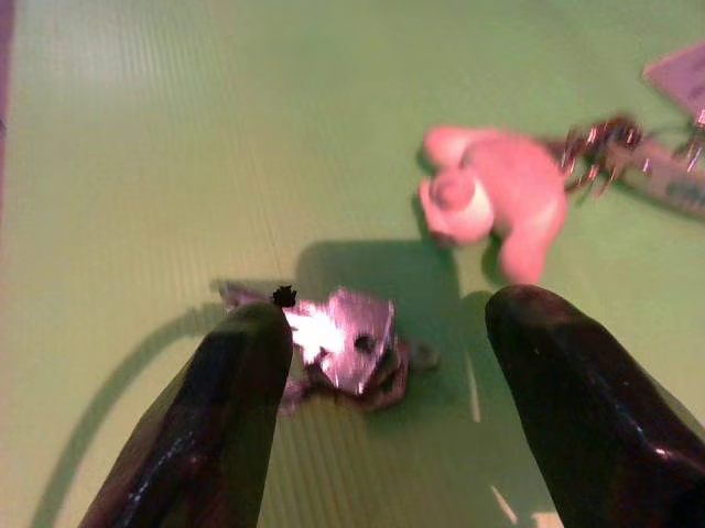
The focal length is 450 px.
1. Please verify whether the lens is less than 20 centimetres from pixel (576, 190). (Y/N)
Y
2. Pixel (114, 301) to pixel (599, 276), how far? Roughly is fine. Tell me briefly.
approx 14 centimetres
3. How far is pixel (114, 301) from me, looking through this camera? Roughly is fine. Answer in a sentence.
That's 13 centimetres.
4. hey which is further back, pixel (407, 101) or pixel (339, 248)
Answer in a sentence.
Pixel (407, 101), it's more distant.
5. What's the camera's distance to pixel (147, 304)? Roughly is fine. Tell me briefly.
About 13 centimetres from the camera.
6. depth of pixel (599, 276)
Roughly is fine. Answer in a sentence.
It's about 13 centimetres away.
